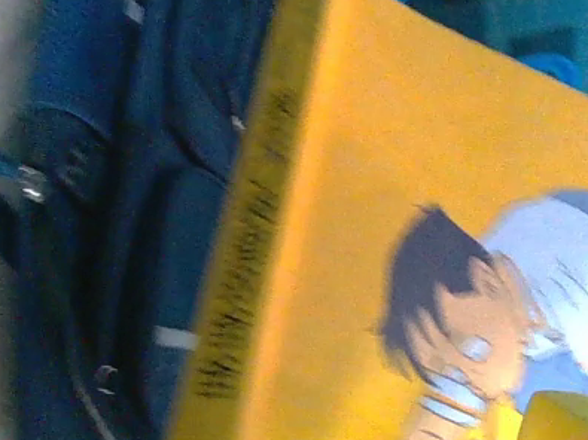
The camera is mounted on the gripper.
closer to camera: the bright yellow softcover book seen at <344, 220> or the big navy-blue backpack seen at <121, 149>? the bright yellow softcover book
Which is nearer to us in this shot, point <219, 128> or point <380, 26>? point <380, 26>
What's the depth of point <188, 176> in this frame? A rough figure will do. 329 millimeters
